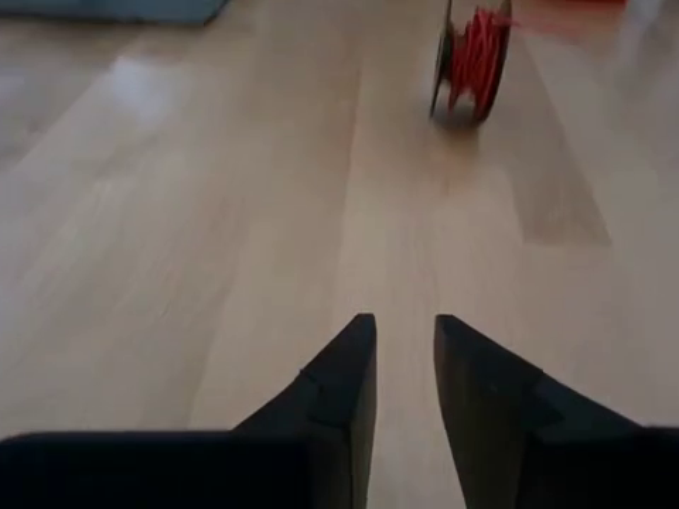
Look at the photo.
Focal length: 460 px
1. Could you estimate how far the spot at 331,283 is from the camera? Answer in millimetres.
Approx. 200 millimetres
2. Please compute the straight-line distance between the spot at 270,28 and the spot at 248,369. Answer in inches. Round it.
Approx. 12 inches
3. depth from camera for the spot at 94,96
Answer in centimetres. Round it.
Approx. 30 centimetres
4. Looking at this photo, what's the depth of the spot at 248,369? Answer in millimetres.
Approx. 172 millimetres
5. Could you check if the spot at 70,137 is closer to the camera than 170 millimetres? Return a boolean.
False
